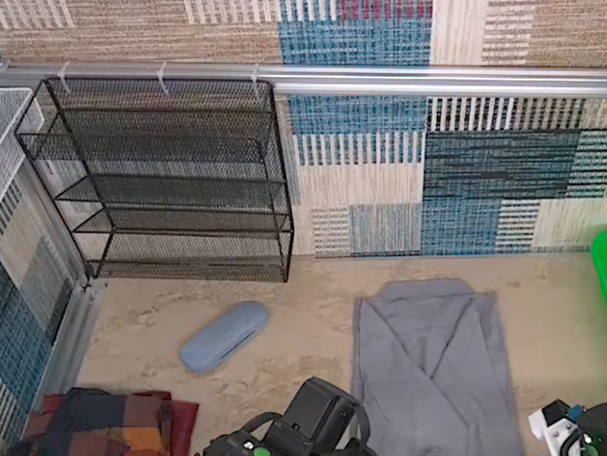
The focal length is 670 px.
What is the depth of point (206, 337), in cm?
110.5
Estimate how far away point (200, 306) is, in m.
1.18
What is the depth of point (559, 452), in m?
0.75
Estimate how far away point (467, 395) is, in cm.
103.0
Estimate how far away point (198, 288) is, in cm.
119.8
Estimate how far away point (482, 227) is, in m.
1.24
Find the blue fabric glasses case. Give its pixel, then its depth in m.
(241, 323), 1.115 m
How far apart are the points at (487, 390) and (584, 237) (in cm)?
40.3
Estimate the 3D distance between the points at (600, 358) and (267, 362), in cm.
54.6
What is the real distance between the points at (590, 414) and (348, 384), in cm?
46.1
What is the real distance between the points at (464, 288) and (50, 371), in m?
0.73
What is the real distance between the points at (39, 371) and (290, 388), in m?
0.44
